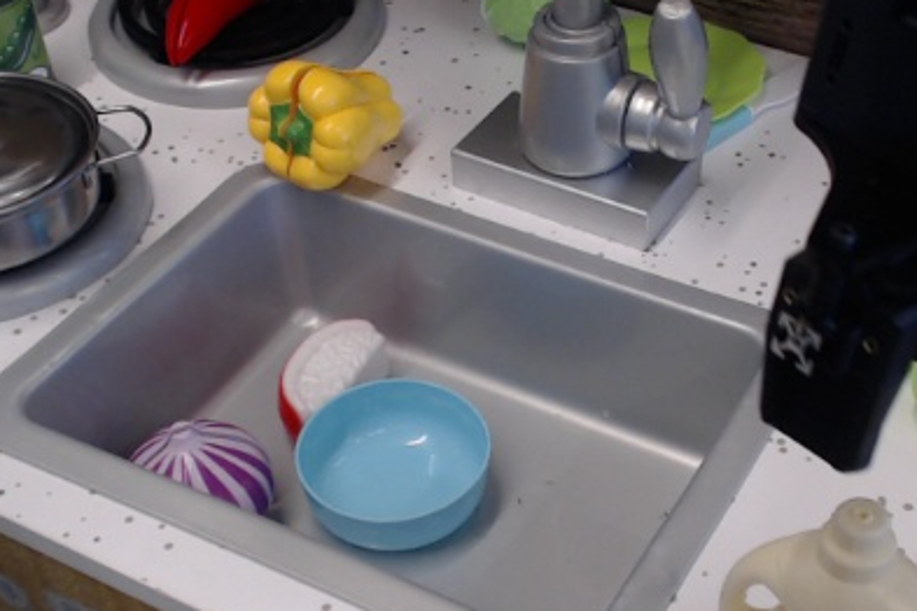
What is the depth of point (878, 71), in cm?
28.1
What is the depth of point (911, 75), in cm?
27.6
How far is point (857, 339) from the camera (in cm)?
28.1
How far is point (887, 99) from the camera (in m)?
0.282
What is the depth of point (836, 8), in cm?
28.1
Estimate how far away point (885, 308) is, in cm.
27.5
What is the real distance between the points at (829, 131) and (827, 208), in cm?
2.9
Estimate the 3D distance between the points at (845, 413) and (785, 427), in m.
0.018
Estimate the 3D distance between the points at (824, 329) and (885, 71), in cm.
5.3
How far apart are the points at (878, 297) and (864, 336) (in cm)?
0.8
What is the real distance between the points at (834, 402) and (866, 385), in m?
0.021
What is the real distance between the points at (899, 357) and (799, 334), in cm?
2.2
